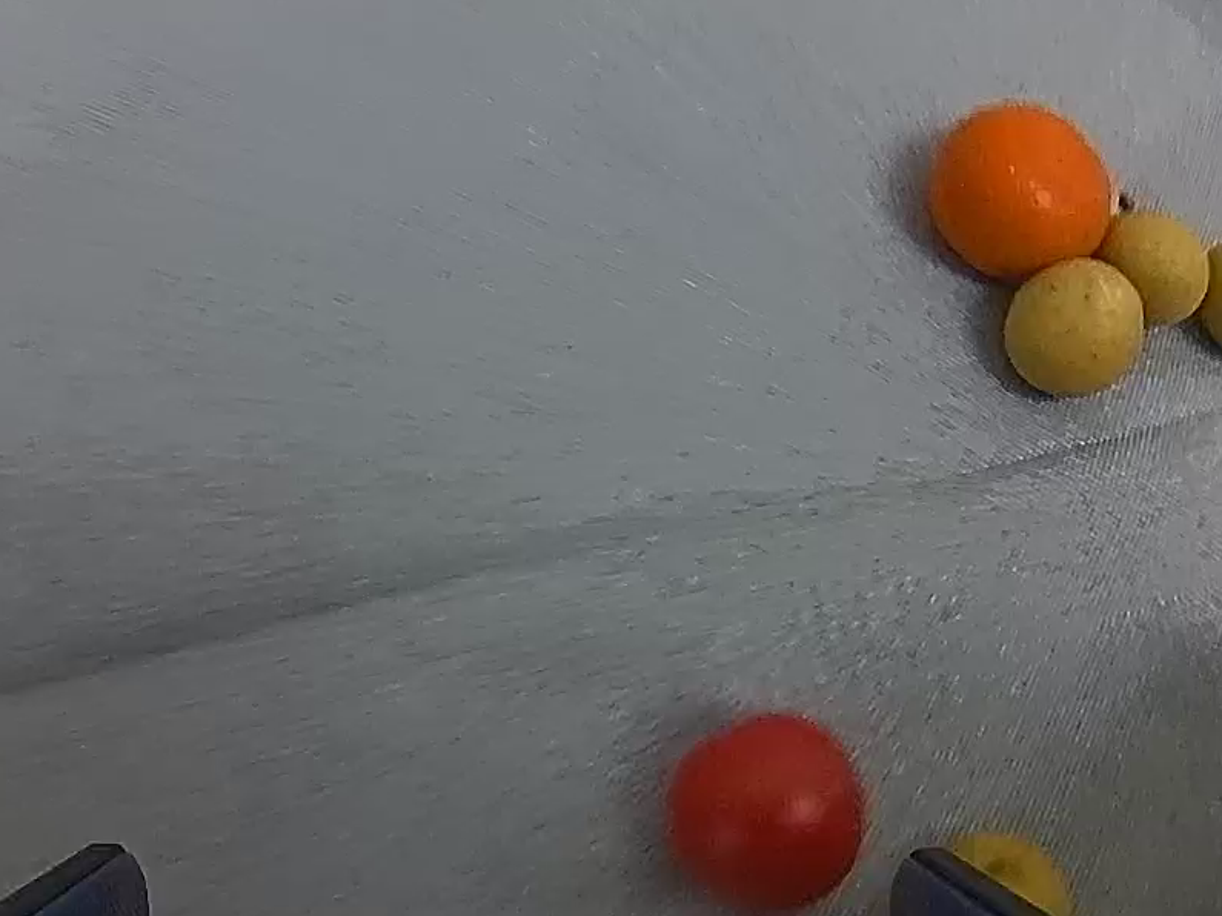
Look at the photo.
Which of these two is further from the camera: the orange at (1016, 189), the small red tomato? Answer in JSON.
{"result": "orange"}

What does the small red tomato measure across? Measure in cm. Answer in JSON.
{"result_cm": 2.9}

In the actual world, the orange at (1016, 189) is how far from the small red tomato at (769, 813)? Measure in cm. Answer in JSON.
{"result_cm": 12.5}

